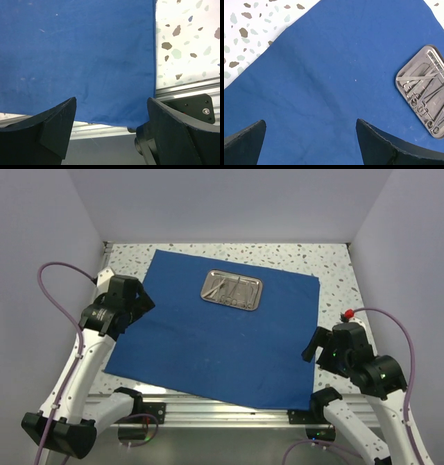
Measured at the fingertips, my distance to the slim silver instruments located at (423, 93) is 408 millimetres.
